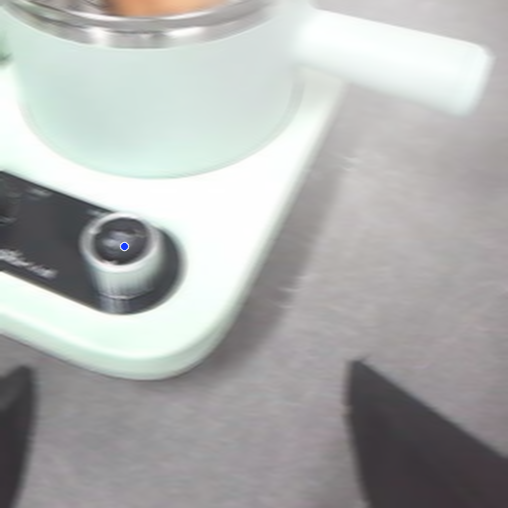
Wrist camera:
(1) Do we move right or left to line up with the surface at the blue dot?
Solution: left
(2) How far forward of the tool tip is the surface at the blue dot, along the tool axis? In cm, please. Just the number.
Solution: 15.5
